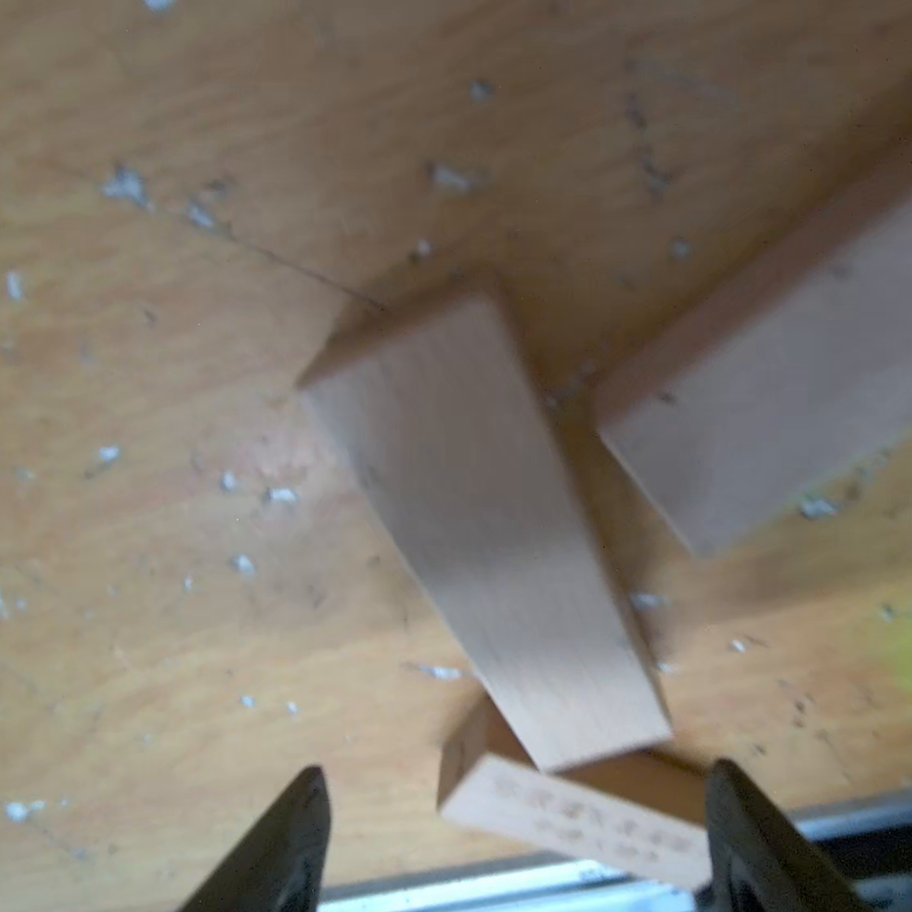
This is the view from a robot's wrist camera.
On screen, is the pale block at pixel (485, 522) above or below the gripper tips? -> The pale block at pixel (485, 522) appears above the gripper tips in the shot.
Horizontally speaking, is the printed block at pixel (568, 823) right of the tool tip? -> Yes
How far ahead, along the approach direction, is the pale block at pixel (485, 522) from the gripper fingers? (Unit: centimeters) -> Something like 1.0 centimeters.
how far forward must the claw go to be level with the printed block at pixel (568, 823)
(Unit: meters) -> Something like 0.019 meters.
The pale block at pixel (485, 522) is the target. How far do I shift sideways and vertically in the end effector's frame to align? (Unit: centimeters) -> To line the gripper up with the pale block at pixel (485, 522) in its own frame, it should move 0.3 centimeters to the left and 4.5 centimeters up.
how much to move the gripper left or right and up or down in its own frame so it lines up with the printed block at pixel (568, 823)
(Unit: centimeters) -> Move the gripper 1.5 centimeters to the right and 3.5 centimeters down.
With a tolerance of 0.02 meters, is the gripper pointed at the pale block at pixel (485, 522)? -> No
